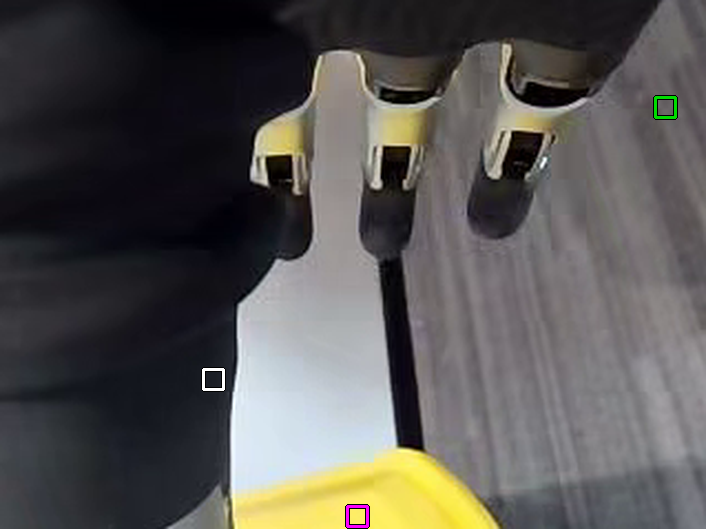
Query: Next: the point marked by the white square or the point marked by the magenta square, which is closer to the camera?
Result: The point marked by the white square.
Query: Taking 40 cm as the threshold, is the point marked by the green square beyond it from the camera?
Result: Yes.
